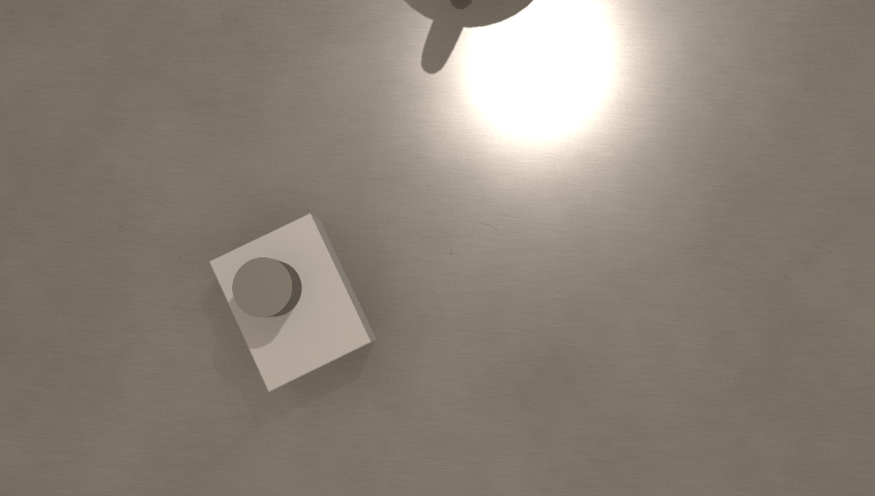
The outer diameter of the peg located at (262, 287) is 2.7 centimetres.
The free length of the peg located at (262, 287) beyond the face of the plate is 2.1 centimetres.
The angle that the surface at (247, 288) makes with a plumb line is 90°.
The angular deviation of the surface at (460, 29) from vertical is 90°.
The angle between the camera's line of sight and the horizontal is 85°.
